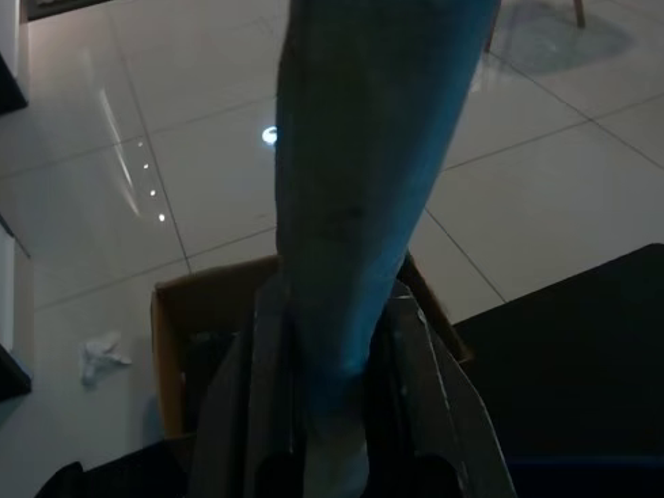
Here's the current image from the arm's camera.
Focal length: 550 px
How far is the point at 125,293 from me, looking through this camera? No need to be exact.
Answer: About 105 cm.
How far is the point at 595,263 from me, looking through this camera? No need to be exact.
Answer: About 104 cm.
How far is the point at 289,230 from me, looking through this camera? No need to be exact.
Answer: About 6 cm.
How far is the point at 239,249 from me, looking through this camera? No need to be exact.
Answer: About 112 cm.
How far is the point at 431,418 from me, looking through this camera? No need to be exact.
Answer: About 7 cm.
